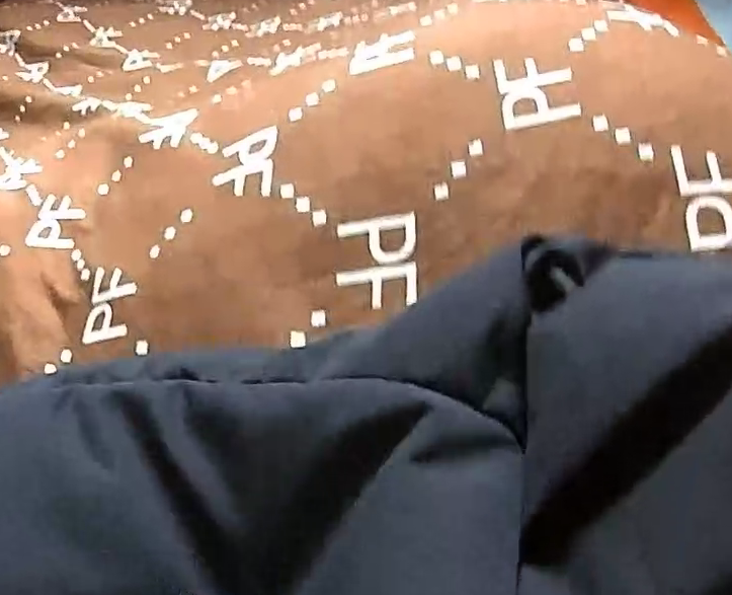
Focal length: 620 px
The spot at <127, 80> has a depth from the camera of 0.420 m.
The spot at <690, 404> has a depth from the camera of 0.095 m.
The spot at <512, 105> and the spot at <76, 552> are 0.179 m apart.
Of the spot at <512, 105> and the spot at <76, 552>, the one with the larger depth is the spot at <512, 105>.
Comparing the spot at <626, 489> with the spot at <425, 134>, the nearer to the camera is the spot at <626, 489>.
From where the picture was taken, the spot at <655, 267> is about 0.113 m away.
